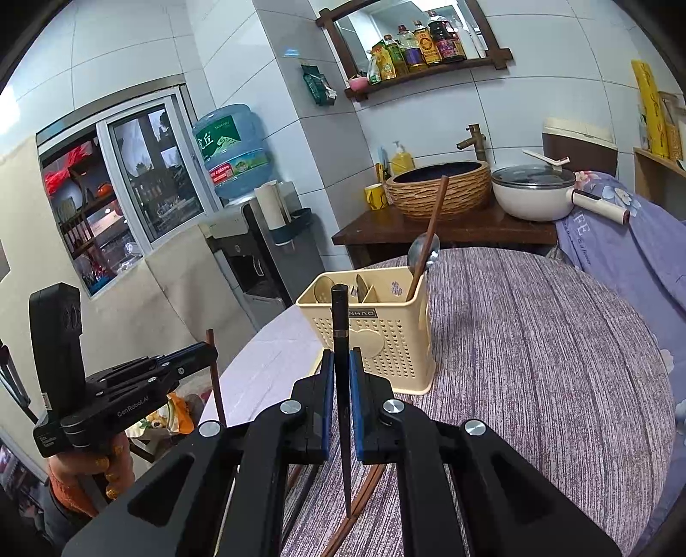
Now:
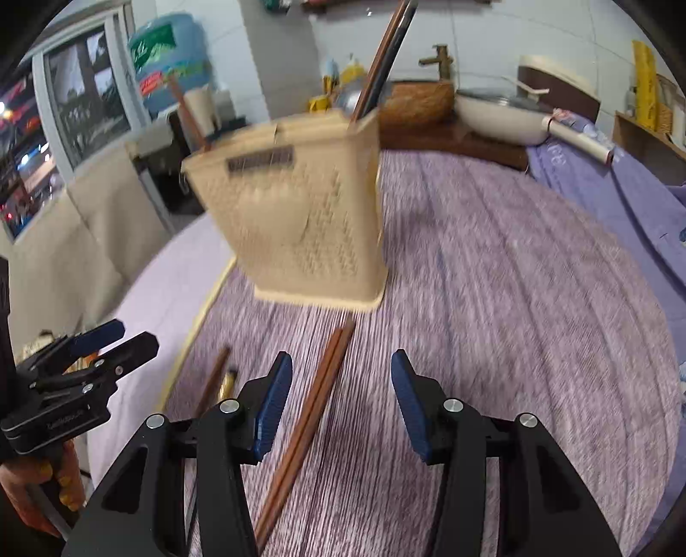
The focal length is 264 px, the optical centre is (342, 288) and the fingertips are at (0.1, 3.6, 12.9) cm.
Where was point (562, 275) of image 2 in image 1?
[567, 353]
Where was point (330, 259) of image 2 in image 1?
[396, 366]
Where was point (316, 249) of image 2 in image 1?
[387, 361]
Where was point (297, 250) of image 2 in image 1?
[375, 361]
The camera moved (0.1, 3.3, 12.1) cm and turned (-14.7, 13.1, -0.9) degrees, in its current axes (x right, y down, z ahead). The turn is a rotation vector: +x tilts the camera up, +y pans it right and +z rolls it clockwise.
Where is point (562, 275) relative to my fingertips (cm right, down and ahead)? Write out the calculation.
Match in image 1: (567, 353)
Lens distortion: too large to triangulate
Estimated depth ≈ 21.3 cm
Right of the camera ≈ 24.0 cm
Down from the camera ≈ -1.5 cm
From the fingertips = (right, down, depth) − fingertips = (24.0, -1.5, 21.3) − (0.1, 3.6, 12.9) = (23.9, -5.1, 8.4) cm
Would the fingertips close on that exact spot? no
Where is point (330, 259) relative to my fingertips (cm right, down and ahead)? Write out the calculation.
Match in image 1: (396, 366)
Lens distortion: too large to triangulate
Estimated depth ≈ 19.9 cm
Right of the camera = (x − centre x) × depth ÷ focal length = (330 − 342) × 19.9 ÷ 264 = -0.9 cm
Down from the camera = (y − centre y) × depth ÷ focal length = (259 − 288) × 19.9 ÷ 264 = -2.2 cm
From the fingertips = (right, down, depth) − fingertips = (-0.9, -2.2, 19.9) − (0.1, 3.6, 12.9) = (-1.0, -5.8, 7.0) cm
Would the fingertips close on that exact spot? no
